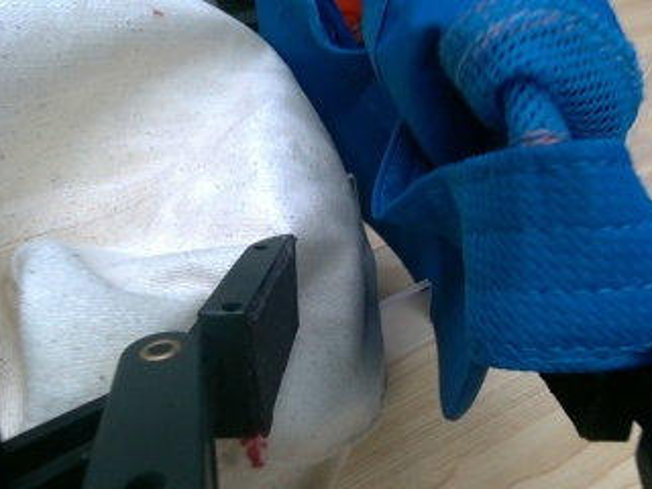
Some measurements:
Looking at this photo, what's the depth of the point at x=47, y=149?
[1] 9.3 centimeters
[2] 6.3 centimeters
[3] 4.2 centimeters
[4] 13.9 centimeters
4
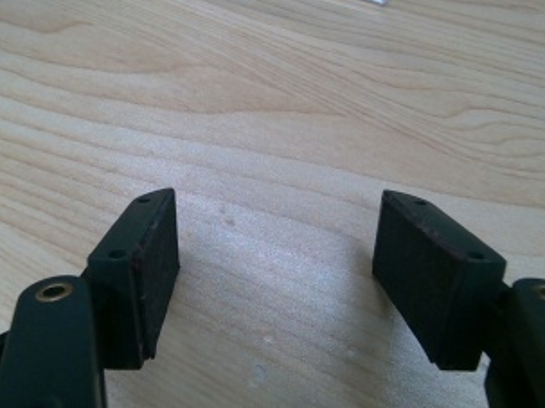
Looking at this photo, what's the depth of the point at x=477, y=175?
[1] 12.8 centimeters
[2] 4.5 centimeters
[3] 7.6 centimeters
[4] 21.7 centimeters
1
